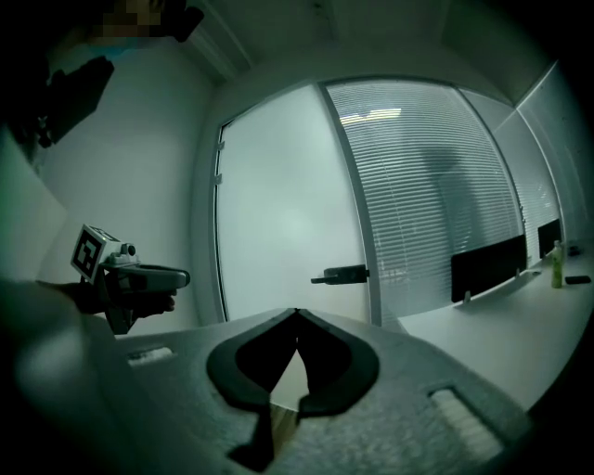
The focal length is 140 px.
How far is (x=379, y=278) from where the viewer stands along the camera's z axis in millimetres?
582

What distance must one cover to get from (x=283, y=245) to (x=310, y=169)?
44.3 cm

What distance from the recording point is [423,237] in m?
0.539

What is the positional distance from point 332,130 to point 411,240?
0.743 meters

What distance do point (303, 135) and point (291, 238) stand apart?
2.079 feet

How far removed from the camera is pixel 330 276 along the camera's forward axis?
1.792ft

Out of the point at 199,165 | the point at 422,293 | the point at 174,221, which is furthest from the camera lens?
the point at 199,165

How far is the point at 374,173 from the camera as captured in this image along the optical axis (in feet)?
2.063

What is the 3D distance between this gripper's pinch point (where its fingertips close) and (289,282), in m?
0.640

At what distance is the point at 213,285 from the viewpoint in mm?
843

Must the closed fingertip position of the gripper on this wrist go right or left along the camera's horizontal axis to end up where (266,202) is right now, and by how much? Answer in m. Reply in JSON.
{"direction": "left", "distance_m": 0.179}

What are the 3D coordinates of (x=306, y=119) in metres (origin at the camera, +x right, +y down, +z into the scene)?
(0.051, -0.766, 0.749)

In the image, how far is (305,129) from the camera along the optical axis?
0.745 metres

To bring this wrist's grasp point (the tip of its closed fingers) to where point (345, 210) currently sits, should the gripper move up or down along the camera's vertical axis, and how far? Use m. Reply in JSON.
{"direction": "up", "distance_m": 0.185}

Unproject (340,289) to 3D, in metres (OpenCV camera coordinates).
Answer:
(0.200, 0.257, 0.638)

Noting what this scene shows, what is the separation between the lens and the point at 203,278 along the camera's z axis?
0.874 metres

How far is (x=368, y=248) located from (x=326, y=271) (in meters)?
0.227

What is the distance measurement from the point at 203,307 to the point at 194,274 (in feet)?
0.865

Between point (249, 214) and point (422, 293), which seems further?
point (249, 214)

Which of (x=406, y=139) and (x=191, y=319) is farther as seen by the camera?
(x=191, y=319)

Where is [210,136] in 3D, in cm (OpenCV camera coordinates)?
(-82.2, -92.9, 100.0)

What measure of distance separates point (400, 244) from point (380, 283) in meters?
0.205

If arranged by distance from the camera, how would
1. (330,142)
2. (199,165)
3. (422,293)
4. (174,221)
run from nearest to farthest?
(422,293), (330,142), (174,221), (199,165)

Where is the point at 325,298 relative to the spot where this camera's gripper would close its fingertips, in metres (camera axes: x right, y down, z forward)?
(0.138, 0.252, 0.547)

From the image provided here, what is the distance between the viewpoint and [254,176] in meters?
0.824

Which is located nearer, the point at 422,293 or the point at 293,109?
the point at 422,293

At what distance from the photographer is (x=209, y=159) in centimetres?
95.8
